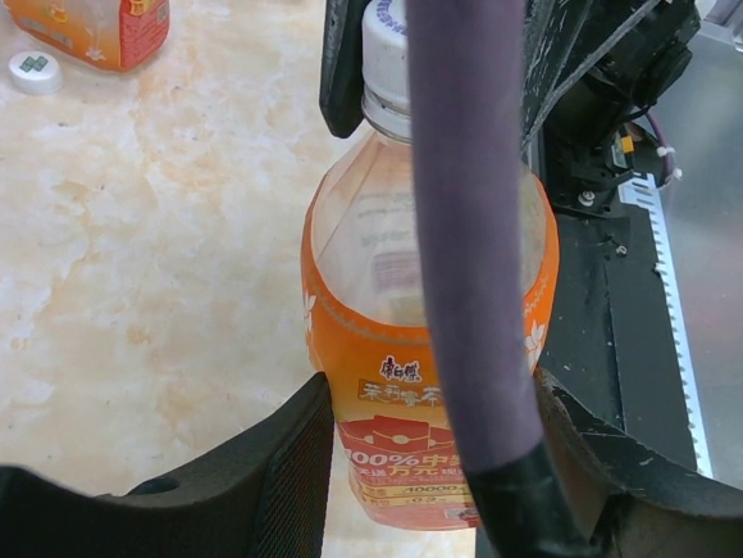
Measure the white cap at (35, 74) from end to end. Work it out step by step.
Physical size ≈ 3.0 cm
Endpoints: (35, 51), (35, 94)
Apparent size = 94 − 51 = 43 px
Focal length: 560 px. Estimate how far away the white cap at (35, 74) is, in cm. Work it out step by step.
Distance = focal length × physical size / apparent size = 560 × 3.0 / 43 = 39.1 cm
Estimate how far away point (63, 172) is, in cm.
35.2
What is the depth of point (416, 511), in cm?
19.2
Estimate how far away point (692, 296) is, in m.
0.452
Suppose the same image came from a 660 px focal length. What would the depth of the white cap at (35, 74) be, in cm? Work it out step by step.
Distance = focal length × physical size / apparent size = 660 × 3.0 / 43 = 46.0 cm
